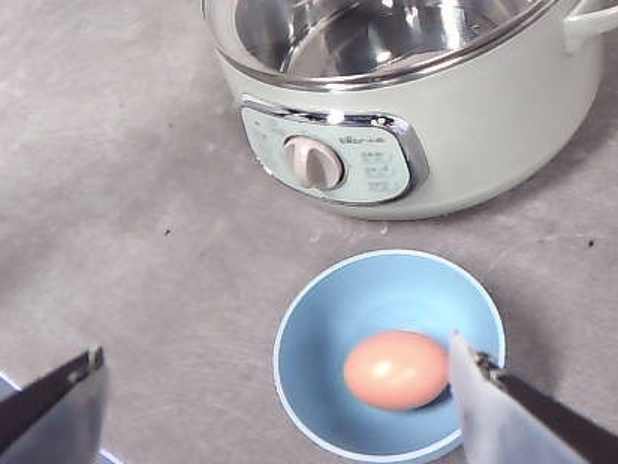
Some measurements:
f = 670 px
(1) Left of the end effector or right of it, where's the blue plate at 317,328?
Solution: Right.
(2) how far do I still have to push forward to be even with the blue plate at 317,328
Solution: About 23.2 cm.
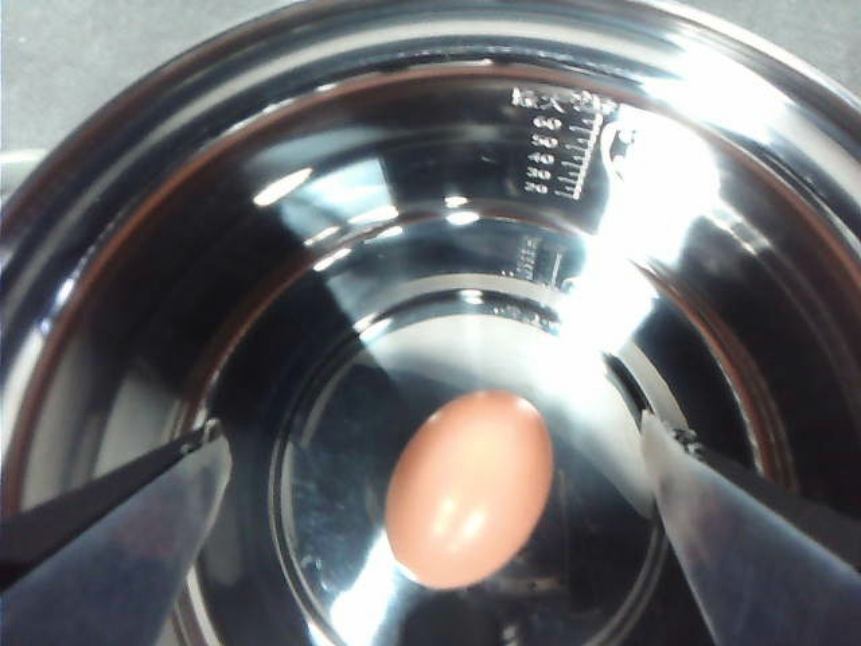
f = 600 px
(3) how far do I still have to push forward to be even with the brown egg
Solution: About 2.0 cm.
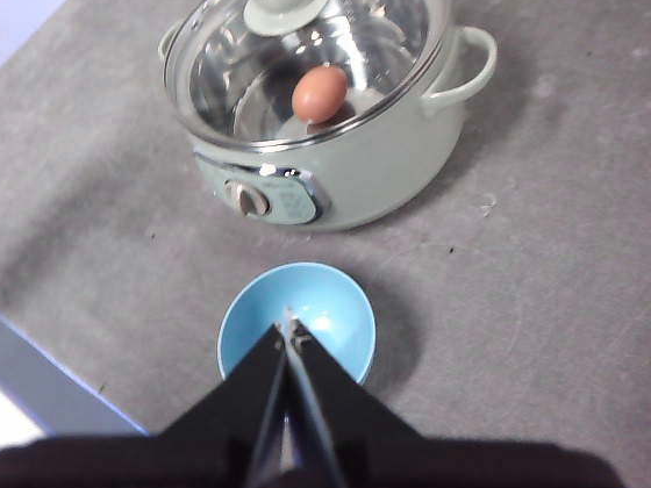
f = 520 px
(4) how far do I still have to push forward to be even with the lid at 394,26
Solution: About 39.8 cm.
